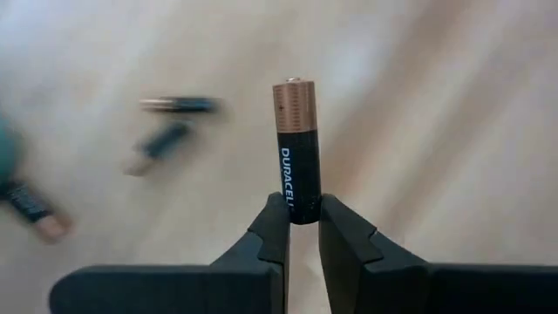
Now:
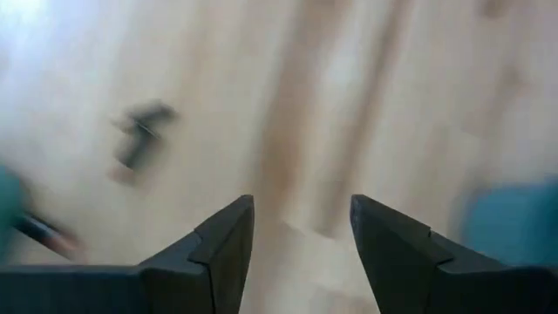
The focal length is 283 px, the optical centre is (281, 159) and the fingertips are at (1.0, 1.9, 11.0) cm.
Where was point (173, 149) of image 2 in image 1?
[209, 145]
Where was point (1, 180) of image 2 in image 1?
out of view
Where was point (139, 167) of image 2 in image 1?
[166, 155]
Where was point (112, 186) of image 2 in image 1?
[126, 178]
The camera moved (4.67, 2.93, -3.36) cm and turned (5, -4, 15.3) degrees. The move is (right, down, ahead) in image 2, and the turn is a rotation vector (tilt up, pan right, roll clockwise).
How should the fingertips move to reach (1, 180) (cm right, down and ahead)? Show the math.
In image 1: out of view, so can't triangulate
Estimated depth ≈ 22.3 cm
Right of the camera ≈ -22.3 cm
Down from the camera ≈ 1.7 cm
From the fingertips = (right, down, depth) - fingertips = (-22.3, 1.7, 22.3) - (1.0, 1.9, 11.0) = (-23.3, -0.2, 11.3) cm
Would the fingertips close on that exact spot? no
